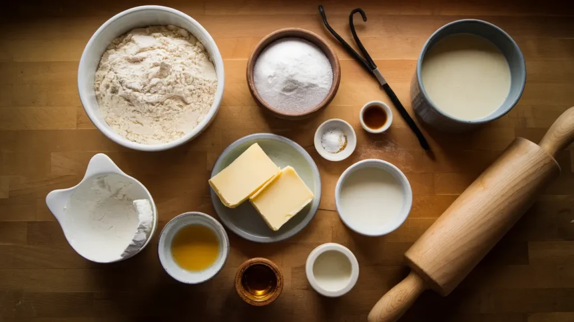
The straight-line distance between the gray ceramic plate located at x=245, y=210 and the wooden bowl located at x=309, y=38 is 27 centimetres.
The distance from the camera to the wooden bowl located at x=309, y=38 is 74 centimetres.
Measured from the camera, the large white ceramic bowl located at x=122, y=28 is 71 centimetres away.
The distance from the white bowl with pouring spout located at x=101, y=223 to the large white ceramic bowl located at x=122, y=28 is 28 centimetres.
